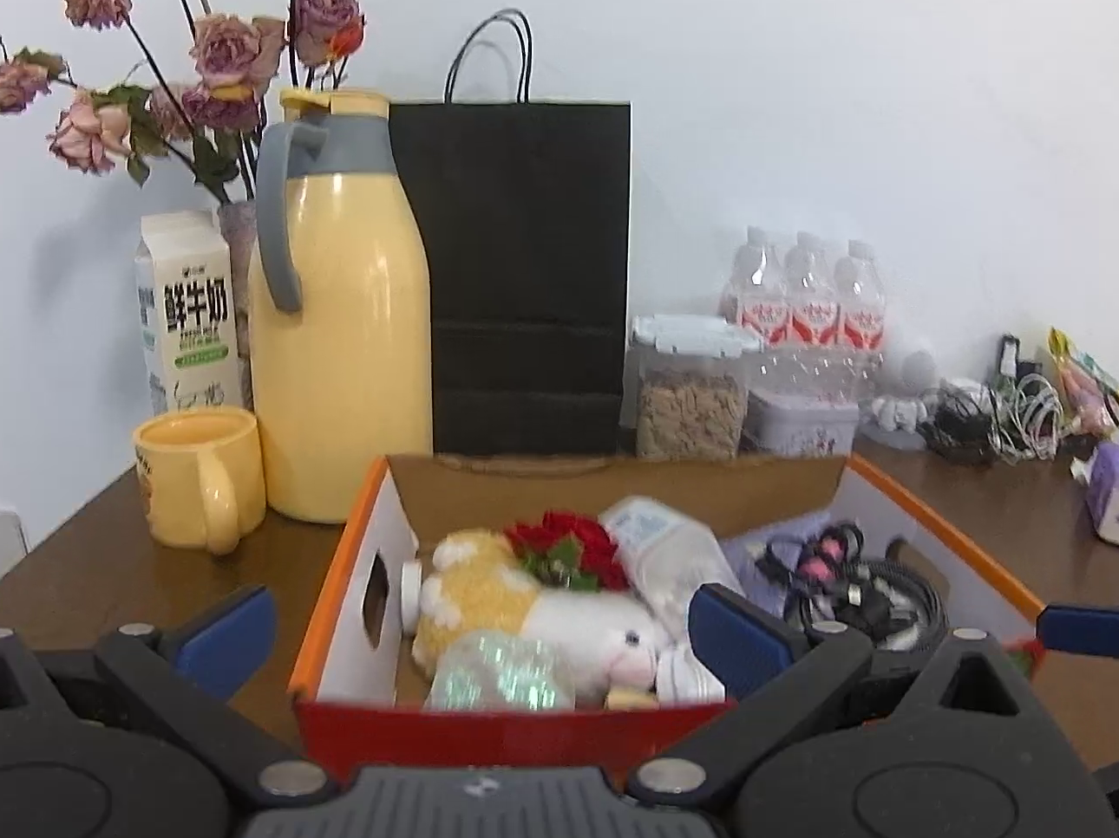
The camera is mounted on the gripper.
The estimated width of the yellow thermos jug is 132mm.
Of the milk carton at (182, 256) and the yellow mug, the lower depth value goes to the yellow mug.
The distance separating the yellow thermos jug at (337, 279) and the yellow mug at (196, 458) is roughly 153mm.
The camera sees the yellow thermos jug at a depth of 422mm.
